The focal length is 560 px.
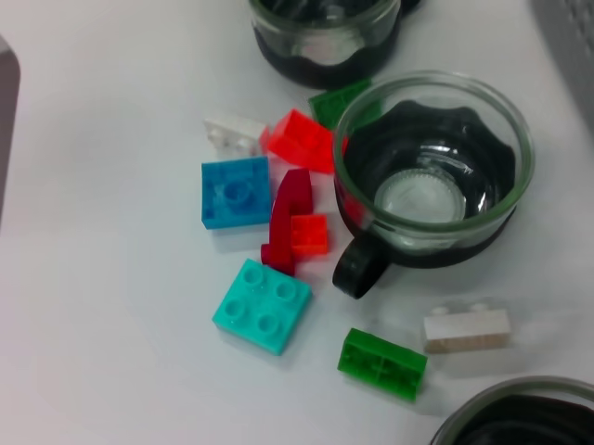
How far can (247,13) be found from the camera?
32.6cm

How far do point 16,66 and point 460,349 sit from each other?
11.66 inches

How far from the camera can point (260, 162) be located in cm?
26.5

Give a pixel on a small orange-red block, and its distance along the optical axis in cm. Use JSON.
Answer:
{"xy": [309, 235], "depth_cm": 24.5}

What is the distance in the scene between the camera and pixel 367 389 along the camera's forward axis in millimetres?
222

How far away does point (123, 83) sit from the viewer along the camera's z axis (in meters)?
0.311

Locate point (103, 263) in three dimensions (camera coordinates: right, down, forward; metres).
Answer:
(-0.092, 0.018, 0.260)

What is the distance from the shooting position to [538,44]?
293 millimetres

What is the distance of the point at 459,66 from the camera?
0.957 ft

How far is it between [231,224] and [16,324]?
103mm

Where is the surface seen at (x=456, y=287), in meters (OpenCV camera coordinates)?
(0.065, 0.026, 0.238)

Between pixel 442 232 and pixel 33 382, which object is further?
pixel 33 382

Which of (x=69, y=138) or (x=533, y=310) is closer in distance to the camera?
(x=533, y=310)

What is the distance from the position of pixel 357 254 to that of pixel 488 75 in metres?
0.135

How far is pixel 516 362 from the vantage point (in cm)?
22.2

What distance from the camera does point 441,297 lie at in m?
0.237

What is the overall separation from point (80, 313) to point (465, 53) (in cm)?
22.8
